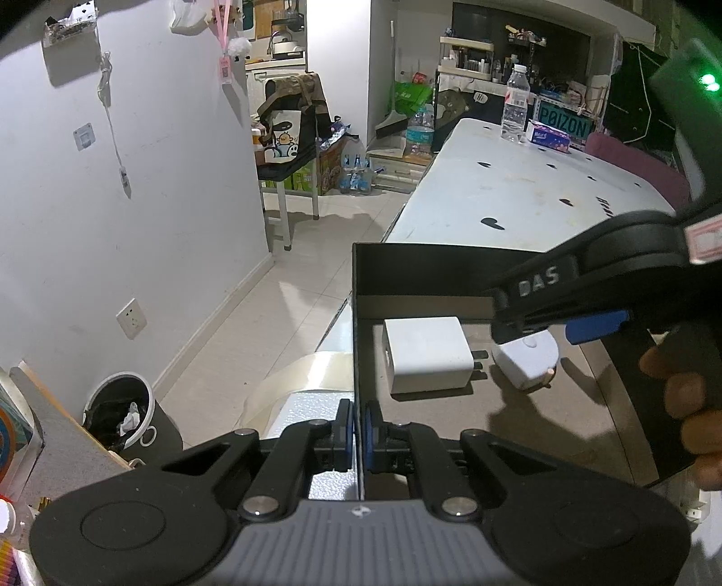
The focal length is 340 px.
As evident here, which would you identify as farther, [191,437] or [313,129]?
[313,129]

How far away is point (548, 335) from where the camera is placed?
0.226 m

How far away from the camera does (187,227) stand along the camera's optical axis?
937 mm

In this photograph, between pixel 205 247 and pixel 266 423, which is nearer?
pixel 266 423

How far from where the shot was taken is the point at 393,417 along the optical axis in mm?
198

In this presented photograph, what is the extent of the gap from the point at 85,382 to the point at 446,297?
0.938 meters

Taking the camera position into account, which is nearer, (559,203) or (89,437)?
(89,437)

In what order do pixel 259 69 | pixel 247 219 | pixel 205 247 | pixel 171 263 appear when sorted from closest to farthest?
pixel 171 263 → pixel 205 247 → pixel 247 219 → pixel 259 69

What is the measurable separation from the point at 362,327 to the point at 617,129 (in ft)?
6.661

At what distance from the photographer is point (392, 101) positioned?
75.30 inches

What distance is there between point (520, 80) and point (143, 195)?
1042 millimetres

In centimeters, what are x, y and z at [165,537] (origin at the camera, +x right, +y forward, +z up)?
(-3.3, 4.2, -3.5)

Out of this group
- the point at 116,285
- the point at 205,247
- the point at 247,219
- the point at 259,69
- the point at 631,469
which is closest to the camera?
the point at 631,469

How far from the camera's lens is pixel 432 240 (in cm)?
34.3

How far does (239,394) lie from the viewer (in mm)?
1048

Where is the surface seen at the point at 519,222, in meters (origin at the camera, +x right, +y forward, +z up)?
(0.208, 0.391, 0.141)

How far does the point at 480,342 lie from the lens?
241 millimetres

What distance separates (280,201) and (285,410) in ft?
4.537

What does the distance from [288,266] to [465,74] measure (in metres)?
1.527

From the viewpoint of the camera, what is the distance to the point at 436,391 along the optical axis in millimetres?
212

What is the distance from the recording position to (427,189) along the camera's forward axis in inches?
17.25

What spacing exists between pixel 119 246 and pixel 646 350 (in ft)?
3.337

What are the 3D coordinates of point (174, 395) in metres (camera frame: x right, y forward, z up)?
(-0.635, 1.013, -0.225)
